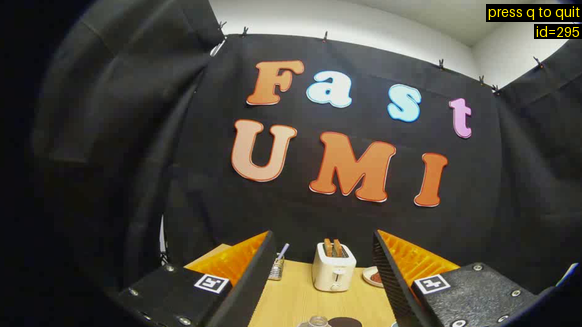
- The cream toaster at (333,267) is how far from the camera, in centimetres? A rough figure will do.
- 51 cm.
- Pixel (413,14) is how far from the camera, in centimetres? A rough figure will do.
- 136 cm.
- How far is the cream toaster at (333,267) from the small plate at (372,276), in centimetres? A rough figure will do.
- 23 cm.
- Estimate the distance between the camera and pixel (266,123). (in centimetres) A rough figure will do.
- 90 cm.
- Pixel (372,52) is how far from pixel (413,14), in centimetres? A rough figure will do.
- 154 cm.
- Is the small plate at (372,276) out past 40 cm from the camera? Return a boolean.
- True
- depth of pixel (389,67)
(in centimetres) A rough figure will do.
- 90 cm.
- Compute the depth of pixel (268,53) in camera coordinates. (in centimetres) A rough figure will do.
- 99 cm.
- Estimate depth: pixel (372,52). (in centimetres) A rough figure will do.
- 94 cm.
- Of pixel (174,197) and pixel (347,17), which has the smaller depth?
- Pixel (174,197).
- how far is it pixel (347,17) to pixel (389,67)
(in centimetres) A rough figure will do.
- 117 cm.
